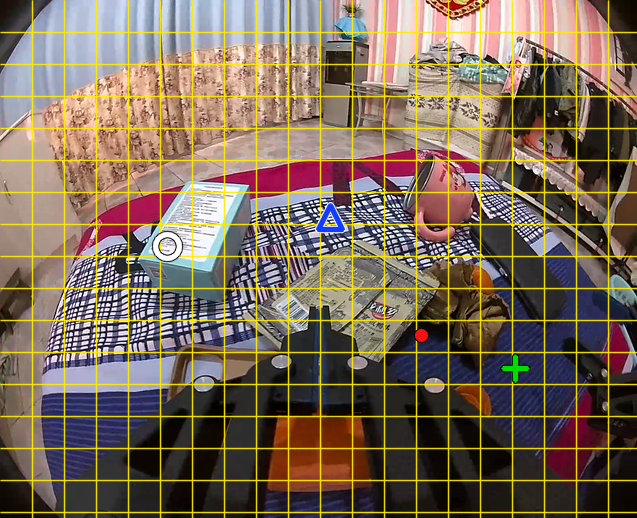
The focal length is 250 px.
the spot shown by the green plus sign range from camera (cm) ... 14.2
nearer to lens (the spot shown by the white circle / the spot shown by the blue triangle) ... spot shown by the white circle
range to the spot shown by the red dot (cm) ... 17.6
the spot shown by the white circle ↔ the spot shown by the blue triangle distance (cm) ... 16.5
